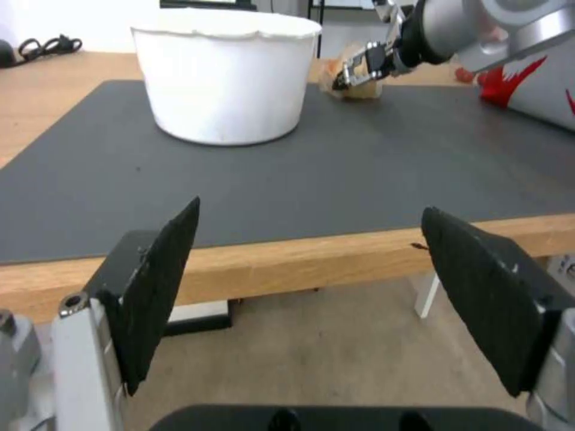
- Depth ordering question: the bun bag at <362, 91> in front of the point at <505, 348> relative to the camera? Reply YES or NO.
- NO
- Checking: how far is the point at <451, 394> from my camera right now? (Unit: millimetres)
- 959 mm
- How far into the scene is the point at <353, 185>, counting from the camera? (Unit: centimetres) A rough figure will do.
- 28 cm
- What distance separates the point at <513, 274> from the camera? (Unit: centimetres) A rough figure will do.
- 8 cm
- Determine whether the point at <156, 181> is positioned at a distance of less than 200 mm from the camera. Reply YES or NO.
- NO
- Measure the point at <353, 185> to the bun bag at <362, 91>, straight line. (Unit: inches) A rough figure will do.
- 10 in
